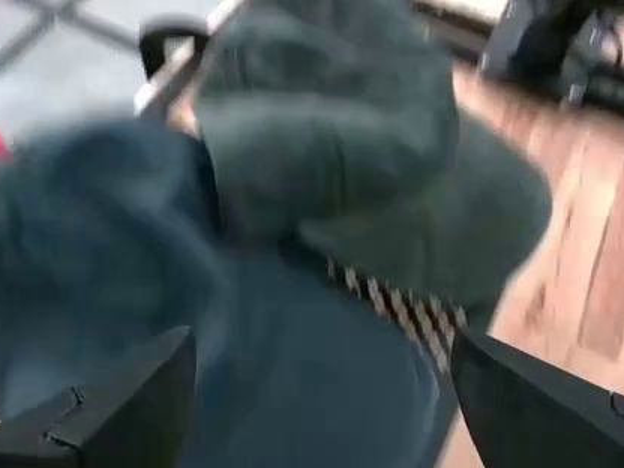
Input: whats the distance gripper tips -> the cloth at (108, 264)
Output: about 120 millimeters
